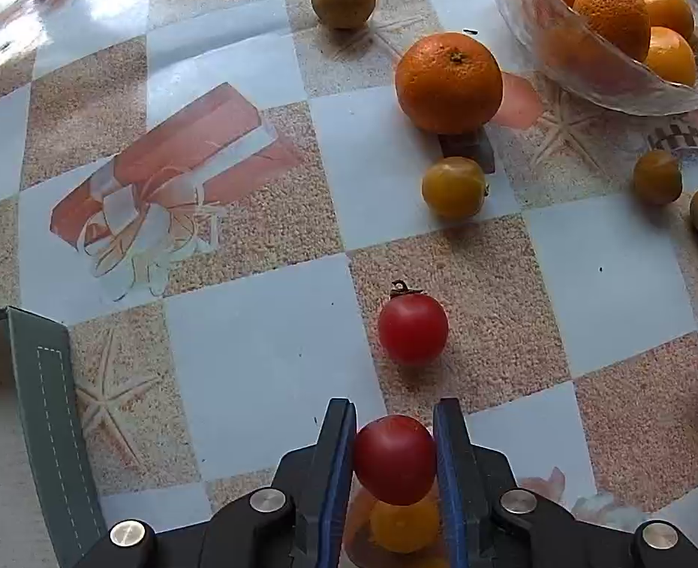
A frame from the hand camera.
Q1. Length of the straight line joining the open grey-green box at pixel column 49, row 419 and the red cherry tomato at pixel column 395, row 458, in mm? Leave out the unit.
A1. 108

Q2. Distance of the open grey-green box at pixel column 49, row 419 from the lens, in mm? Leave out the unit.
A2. 121

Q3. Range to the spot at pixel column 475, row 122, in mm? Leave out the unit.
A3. 151

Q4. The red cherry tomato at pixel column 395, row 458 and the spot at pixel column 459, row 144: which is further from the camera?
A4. spot at pixel column 459, row 144

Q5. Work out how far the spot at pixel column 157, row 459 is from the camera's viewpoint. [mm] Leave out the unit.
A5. 141

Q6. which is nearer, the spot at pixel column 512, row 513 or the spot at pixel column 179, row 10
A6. spot at pixel column 512, row 513

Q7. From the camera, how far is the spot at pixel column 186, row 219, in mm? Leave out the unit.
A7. 159

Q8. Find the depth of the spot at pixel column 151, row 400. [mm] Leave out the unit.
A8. 146

